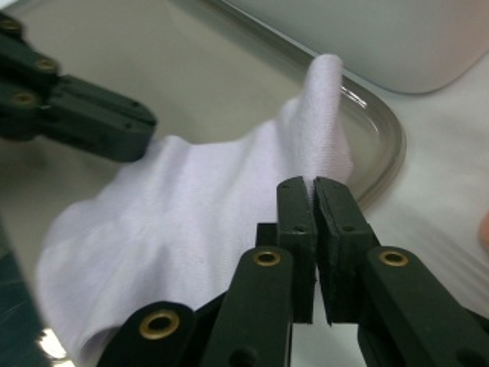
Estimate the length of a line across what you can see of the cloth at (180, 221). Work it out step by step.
True size ≈ 12.5 cm
Opposite edges: (45, 315), (337, 114)
Size in pixels = √((337 − 45)² + (315 − 114)²) = 354 px
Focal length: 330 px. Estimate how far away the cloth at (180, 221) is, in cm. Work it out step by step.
Depth = focal length × true size ÷ size in pixels = 330 × 12.5 ÷ 354 = 11.7 cm
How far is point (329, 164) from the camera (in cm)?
10.8
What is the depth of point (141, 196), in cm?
14.6
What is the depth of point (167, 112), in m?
0.185
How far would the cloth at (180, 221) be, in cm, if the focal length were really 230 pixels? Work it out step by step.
Depth = focal length × true size ÷ size in pixels = 230 × 12.5 ÷ 354 = 8.1 cm
